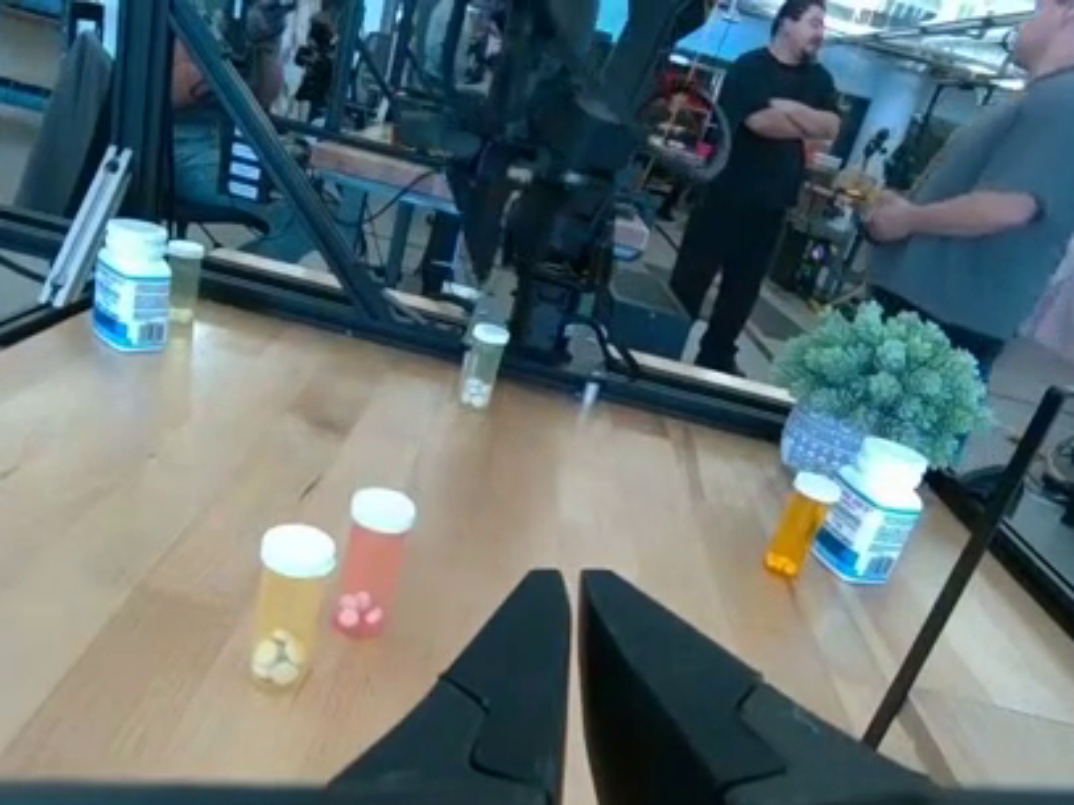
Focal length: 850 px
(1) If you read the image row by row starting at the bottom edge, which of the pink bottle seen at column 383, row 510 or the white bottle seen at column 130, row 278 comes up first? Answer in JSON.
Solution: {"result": "the pink bottle"}
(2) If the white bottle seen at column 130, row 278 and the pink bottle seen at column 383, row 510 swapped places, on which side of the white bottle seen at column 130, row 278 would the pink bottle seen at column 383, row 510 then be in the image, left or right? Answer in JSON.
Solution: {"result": "left"}
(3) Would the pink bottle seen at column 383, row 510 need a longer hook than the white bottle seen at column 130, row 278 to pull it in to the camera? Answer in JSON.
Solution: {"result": "no"}
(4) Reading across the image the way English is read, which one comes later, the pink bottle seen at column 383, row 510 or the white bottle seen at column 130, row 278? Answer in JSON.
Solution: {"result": "the pink bottle"}
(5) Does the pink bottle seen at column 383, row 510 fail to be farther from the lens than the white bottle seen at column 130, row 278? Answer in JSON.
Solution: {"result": "yes"}
